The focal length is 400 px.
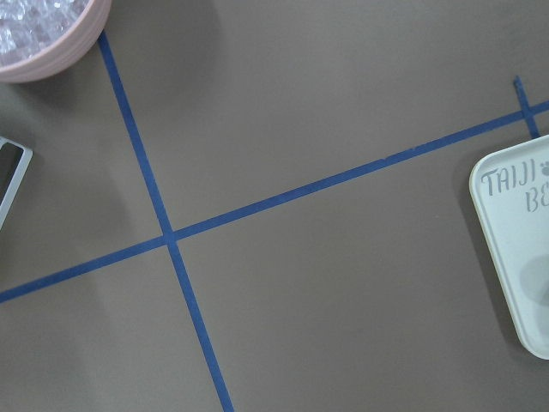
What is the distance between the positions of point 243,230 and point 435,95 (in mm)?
248

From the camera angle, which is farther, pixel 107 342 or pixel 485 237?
pixel 485 237

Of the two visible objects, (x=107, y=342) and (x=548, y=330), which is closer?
(x=107, y=342)

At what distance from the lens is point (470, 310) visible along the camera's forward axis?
417mm

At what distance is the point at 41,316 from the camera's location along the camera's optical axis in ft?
1.285

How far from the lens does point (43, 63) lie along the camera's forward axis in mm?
337

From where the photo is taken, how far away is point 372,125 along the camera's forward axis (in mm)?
419

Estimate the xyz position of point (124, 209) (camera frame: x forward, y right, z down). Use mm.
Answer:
(400, -150, 1)

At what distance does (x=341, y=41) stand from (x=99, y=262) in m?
0.336

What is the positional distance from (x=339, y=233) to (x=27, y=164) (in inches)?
12.57

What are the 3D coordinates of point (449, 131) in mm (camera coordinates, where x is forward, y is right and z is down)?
(423, 185, -81)

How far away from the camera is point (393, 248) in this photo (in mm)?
415

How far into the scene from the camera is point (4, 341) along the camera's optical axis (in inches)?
15.31

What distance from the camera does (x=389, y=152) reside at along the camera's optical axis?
0.419 meters

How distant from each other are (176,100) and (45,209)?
0.169m

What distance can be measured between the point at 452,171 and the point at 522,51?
0.507ft

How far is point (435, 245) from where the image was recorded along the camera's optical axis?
0.417 metres

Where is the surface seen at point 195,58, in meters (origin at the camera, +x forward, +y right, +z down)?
(0.410, -0.082, -0.154)

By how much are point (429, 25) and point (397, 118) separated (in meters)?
0.108

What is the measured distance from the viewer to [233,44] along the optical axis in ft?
1.356
